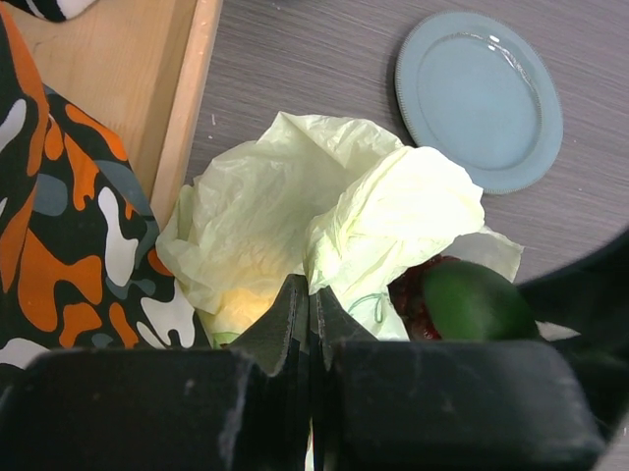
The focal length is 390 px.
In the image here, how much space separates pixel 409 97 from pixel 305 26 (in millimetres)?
130

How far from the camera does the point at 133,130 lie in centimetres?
32.2

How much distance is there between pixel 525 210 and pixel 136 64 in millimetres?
427

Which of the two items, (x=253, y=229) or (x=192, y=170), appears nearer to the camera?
(x=253, y=229)

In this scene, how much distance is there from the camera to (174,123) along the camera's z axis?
288 millimetres

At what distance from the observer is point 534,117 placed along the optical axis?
1.490ft

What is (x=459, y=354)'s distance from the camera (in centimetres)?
3.4

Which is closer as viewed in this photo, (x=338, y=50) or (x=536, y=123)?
(x=338, y=50)

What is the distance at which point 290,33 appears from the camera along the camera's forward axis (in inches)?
15.34

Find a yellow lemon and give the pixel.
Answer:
(241, 306)

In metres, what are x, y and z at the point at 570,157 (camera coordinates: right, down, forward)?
(0.316, -0.099, 0.473)

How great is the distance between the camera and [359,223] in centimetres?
14.1

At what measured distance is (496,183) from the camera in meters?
0.413

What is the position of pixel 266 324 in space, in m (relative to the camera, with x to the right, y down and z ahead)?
(-0.012, 0.021, 0.095)

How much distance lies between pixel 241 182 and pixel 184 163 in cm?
13.1

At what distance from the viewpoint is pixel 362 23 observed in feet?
1.370

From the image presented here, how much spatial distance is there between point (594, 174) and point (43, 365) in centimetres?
58.9

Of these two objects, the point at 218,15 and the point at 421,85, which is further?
the point at 421,85
